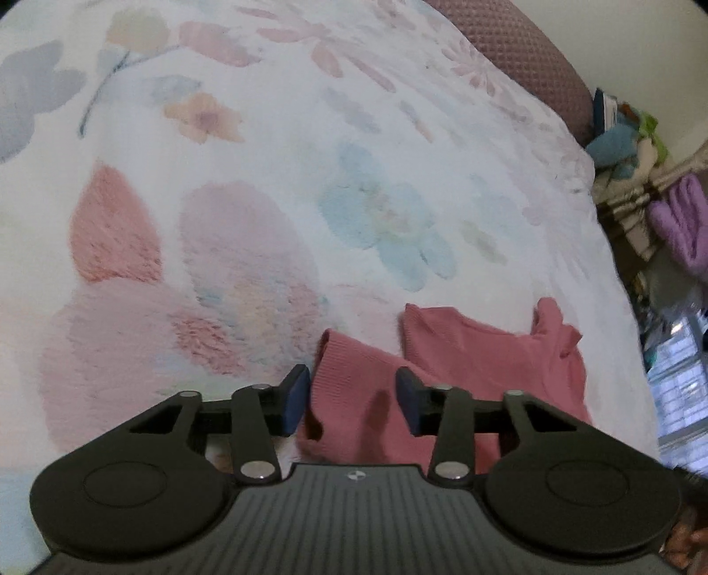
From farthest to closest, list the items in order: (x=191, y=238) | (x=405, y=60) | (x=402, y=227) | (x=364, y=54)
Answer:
(x=405, y=60) → (x=364, y=54) → (x=402, y=227) → (x=191, y=238)

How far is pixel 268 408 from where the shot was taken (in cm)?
9.4

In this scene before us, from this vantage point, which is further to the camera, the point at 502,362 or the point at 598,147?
the point at 598,147

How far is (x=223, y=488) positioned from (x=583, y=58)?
2.308m

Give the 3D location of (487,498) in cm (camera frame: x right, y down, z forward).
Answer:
(2.6, 3.9, 5.0)

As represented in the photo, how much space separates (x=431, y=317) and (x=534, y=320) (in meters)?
0.199

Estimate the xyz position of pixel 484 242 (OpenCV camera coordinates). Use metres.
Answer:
(0.161, -0.063, 0.375)

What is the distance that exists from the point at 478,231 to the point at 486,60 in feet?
4.239

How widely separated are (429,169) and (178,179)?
1.024 feet

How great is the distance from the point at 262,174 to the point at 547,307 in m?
0.331

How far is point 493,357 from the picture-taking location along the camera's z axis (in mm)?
259

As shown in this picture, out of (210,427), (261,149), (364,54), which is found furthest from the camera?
(364,54)

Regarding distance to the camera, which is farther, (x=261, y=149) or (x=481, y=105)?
(x=481, y=105)

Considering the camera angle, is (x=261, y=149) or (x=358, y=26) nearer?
(x=261, y=149)

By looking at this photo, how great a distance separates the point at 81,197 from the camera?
128 millimetres

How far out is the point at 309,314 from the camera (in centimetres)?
17.8

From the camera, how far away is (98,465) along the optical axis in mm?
48

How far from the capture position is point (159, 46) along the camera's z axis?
0.716 ft

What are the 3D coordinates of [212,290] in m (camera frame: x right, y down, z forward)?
(-0.066, -0.002, 0.146)

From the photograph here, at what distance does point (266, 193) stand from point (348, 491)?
7.55 inches

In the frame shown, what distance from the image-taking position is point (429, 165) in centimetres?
39.6

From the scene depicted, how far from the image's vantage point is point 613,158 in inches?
50.99

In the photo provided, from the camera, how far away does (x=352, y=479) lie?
0.193 feet
